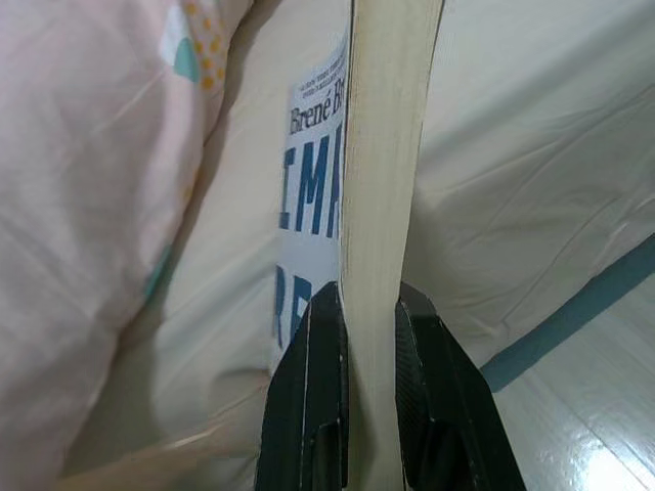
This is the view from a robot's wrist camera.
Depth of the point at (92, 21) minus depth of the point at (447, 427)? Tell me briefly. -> How much farther the point at (92, 21) is than the point at (447, 427) from the camera: 180mm.
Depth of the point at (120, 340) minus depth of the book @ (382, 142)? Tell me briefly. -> How much farther the point at (120, 340) is than the book @ (382, 142) from the camera: 152mm.
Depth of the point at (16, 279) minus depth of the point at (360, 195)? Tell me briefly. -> How much farther the point at (16, 279) is than the point at (360, 195) from the camera: 106mm.
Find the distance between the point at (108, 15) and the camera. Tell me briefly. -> The camera is separated from the point at (108, 15) by 254mm.
